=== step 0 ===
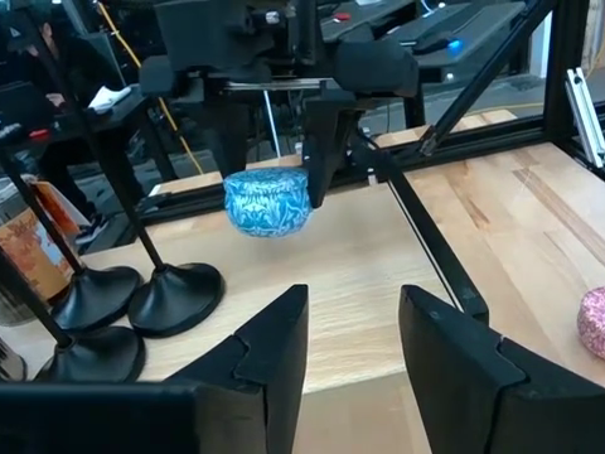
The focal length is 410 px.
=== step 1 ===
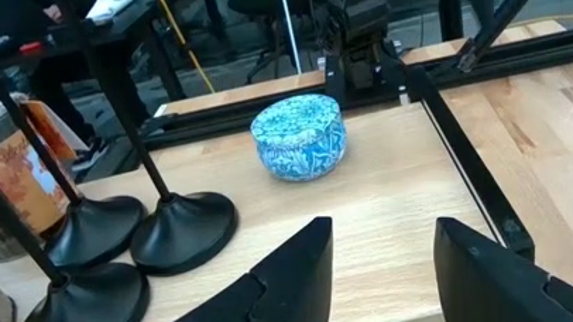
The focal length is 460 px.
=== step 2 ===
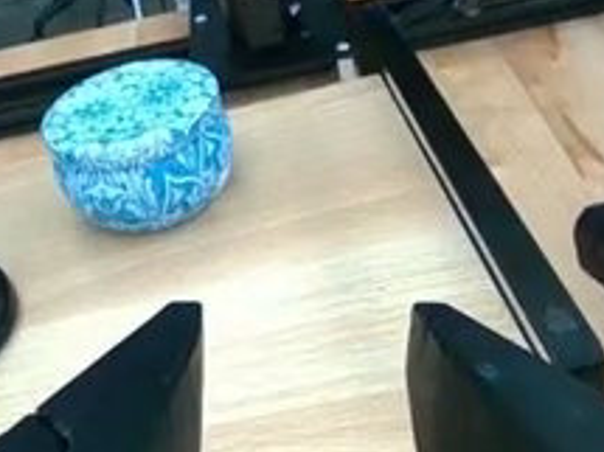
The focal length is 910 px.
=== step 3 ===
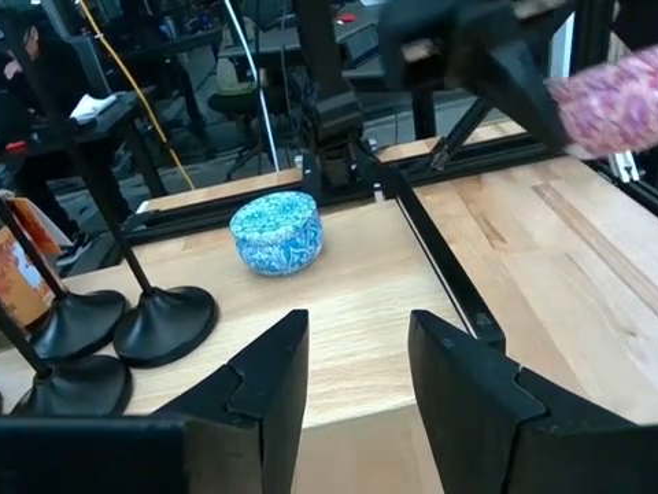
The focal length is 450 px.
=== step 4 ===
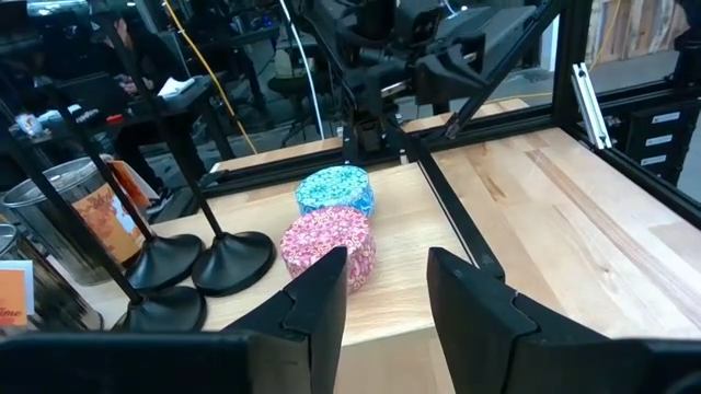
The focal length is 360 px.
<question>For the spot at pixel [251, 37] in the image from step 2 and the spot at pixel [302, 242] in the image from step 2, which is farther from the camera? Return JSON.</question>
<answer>{"value": "spot at pixel [251, 37] in the image from step 2"}</answer>
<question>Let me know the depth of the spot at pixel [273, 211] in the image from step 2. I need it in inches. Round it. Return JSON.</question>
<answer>{"value_in": 13}</answer>
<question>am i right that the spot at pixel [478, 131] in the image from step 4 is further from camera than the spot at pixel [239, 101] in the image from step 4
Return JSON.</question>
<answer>{"value": false}</answer>
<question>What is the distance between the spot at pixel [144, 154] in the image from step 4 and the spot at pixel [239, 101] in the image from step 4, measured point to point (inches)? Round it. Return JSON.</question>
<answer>{"value_in": 38}</answer>
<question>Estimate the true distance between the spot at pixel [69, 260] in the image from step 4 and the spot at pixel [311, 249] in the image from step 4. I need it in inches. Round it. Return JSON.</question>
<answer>{"value_in": 9}</answer>
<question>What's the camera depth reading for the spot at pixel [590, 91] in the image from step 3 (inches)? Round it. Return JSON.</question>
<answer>{"value_in": 9}</answer>
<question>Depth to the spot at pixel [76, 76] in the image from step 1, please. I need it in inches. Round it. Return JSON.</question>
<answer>{"value_in": 103}</answer>
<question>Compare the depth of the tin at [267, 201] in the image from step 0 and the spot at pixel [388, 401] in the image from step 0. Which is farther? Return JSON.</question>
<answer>{"value": "spot at pixel [388, 401] in the image from step 0"}</answer>
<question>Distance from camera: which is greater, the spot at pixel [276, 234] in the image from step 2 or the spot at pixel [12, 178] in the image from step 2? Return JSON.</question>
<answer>{"value": "spot at pixel [12, 178] in the image from step 2"}</answer>
